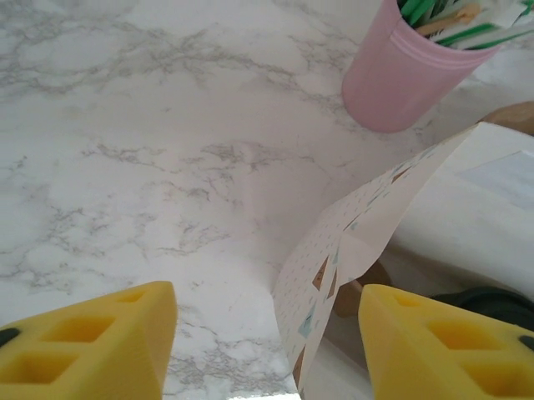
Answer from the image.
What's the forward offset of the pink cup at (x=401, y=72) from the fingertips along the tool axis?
9.3 in
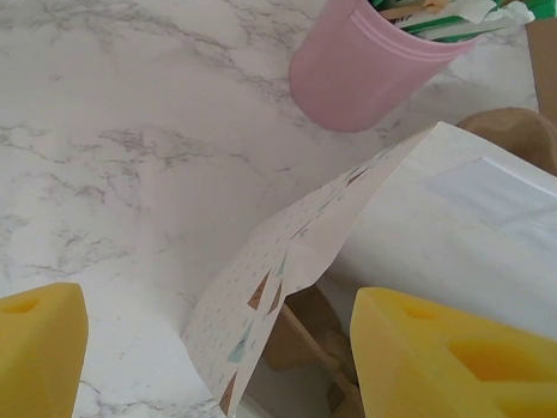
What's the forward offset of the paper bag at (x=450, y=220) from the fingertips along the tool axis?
4.4 in
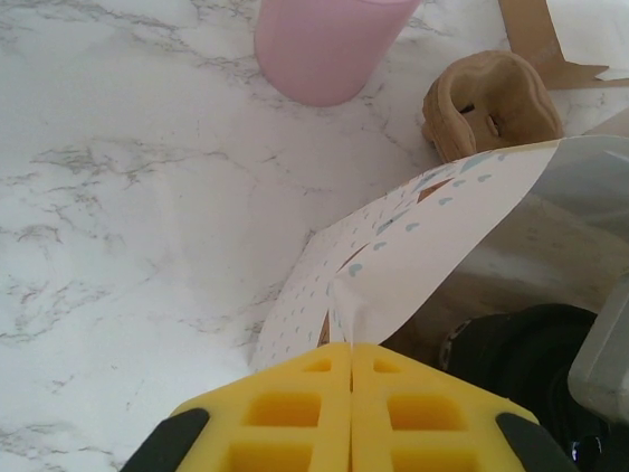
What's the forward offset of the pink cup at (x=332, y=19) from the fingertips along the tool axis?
9.0 in
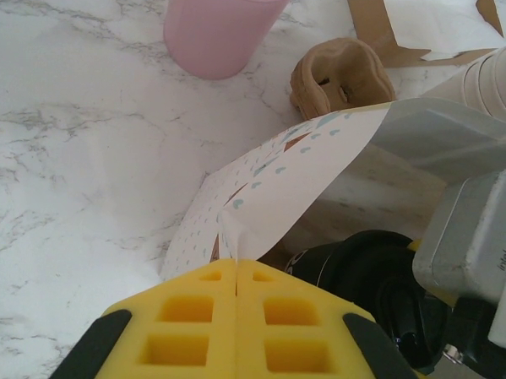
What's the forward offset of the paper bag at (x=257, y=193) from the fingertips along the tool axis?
1.7 in
